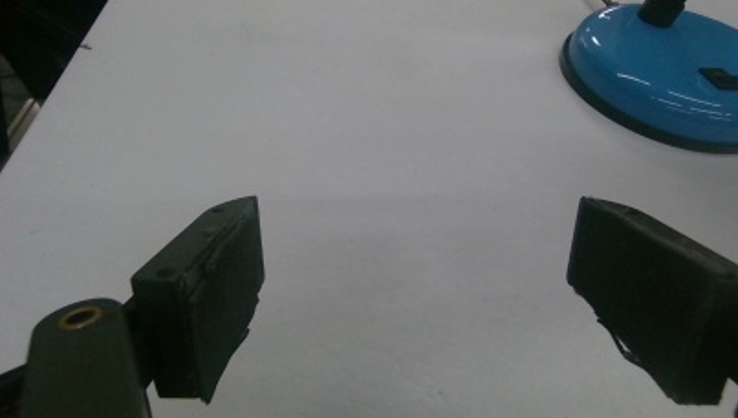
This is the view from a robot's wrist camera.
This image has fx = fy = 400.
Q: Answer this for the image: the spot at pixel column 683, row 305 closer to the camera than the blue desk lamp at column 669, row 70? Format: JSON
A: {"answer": true}
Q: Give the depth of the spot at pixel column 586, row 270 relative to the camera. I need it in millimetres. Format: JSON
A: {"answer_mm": 92}
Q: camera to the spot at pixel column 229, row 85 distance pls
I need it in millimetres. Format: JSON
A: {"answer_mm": 245}
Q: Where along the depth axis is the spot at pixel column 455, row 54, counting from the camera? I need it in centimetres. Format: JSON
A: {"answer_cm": 28.3}
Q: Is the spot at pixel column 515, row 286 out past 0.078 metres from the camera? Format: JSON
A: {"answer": true}
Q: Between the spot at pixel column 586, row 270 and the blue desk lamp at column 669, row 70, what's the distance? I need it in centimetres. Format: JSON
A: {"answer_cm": 22.4}
